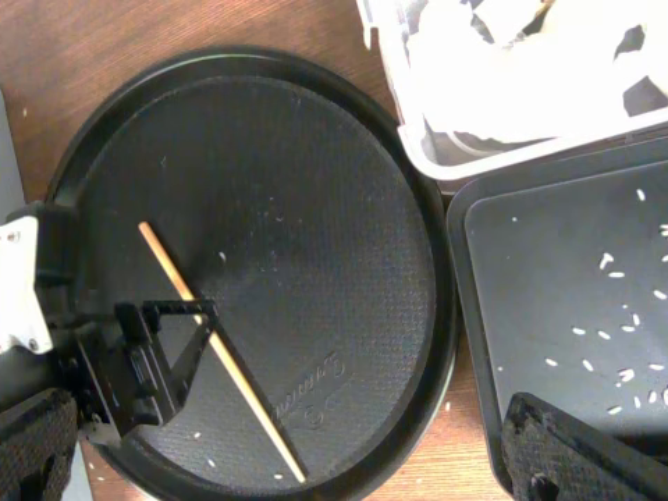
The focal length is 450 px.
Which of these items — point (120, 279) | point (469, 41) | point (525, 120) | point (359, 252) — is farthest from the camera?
point (120, 279)

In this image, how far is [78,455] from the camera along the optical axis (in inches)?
15.58

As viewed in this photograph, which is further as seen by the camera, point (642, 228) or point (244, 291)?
point (244, 291)

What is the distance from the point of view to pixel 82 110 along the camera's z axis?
1.269 ft

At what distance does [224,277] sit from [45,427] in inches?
10.65

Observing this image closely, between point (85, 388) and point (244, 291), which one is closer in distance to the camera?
point (85, 388)

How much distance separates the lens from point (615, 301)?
0.277m

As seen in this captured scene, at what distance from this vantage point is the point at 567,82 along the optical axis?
23.8 cm

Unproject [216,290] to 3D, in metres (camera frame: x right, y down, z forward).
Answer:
(-0.093, 0.031, 0.350)

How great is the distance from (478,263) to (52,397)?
0.260 metres

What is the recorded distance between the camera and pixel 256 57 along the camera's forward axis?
319 millimetres

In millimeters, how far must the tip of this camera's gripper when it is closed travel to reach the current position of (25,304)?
181

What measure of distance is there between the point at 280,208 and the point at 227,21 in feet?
0.507

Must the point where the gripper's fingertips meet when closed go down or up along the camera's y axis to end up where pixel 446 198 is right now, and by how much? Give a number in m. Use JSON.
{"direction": "up", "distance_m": 0.068}

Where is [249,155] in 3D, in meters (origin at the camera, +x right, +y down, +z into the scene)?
(-0.064, -0.072, 0.338)

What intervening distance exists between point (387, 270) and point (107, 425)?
192 mm

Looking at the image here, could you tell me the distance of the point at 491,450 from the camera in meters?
0.290

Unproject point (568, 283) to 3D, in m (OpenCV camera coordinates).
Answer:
(0.138, 0.019, 0.283)

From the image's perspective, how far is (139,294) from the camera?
0.371 m

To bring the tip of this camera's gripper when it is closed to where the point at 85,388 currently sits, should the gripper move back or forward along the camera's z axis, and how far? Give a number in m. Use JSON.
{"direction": "forward", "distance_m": 0.119}

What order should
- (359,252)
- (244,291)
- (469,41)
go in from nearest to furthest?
(469,41) < (359,252) < (244,291)

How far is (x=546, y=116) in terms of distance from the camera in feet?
0.813

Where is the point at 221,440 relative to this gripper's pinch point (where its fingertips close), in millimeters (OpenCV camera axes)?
(-80, 117, 259)

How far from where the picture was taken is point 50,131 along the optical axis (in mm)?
398

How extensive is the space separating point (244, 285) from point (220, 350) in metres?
0.056

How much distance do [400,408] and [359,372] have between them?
0.035 m

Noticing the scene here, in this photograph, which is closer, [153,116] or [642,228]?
[642,228]
